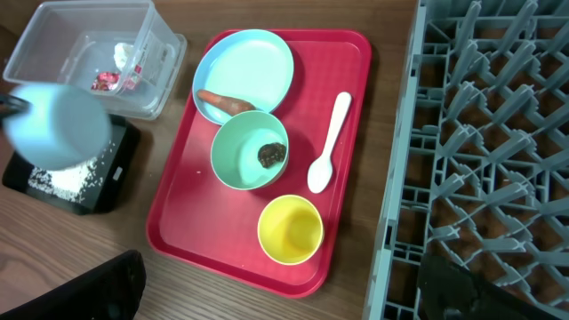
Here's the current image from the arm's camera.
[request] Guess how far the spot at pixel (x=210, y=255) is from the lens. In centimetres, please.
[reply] roughly 43.2 centimetres
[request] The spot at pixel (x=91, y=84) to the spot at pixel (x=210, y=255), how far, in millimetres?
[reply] roughly 476 millimetres
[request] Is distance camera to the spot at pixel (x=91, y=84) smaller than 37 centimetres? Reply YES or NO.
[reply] NO
